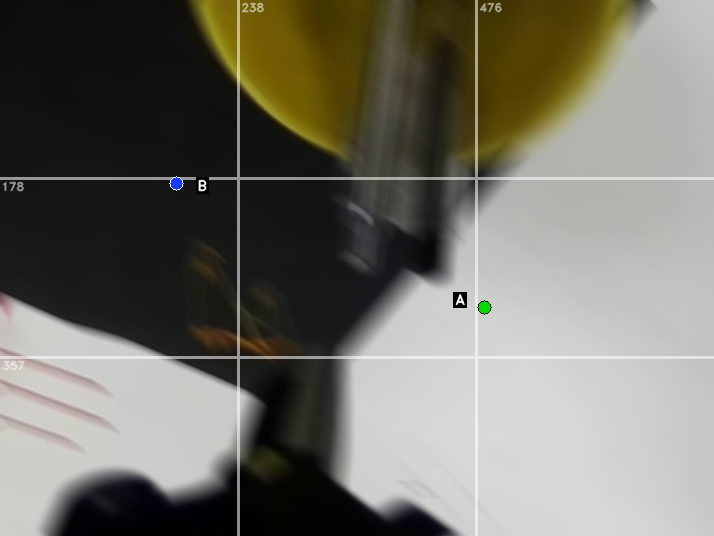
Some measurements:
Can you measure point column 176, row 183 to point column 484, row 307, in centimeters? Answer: approx 13.5 cm
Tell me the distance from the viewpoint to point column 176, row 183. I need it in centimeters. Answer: I'd say 34.9 cm.
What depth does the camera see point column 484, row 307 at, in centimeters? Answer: Maybe 37.2 cm.
